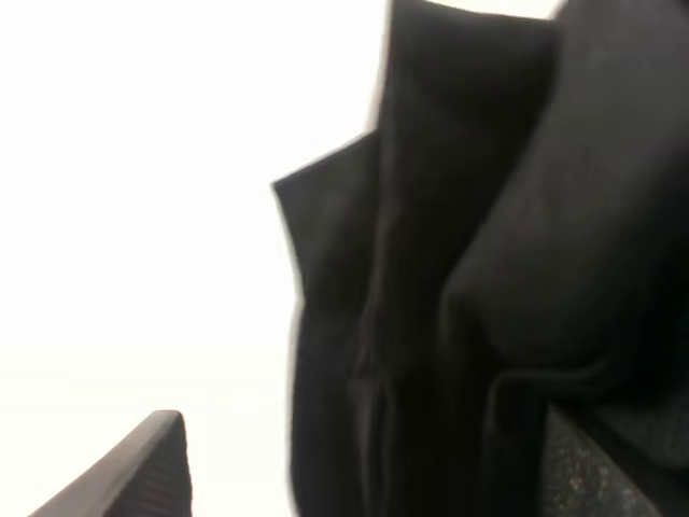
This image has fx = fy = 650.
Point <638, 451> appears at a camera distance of 9.9 centimeters.
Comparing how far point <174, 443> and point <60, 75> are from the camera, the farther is point <60, 75>.
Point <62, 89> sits 31.7 centimeters from the camera.
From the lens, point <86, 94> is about 30.5 centimeters away.
